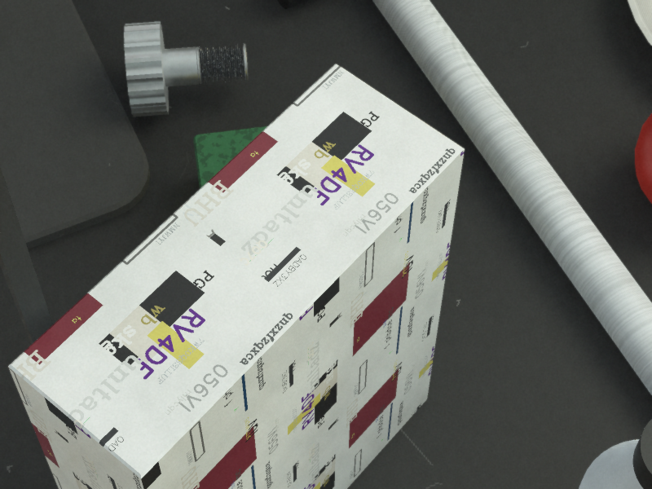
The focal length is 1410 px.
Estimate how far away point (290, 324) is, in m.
0.45
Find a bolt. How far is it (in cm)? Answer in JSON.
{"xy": [170, 67], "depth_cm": 72.4}
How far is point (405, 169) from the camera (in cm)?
48.4
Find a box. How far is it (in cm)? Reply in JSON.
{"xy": [262, 313], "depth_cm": 45.4}
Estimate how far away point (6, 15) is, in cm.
77.0
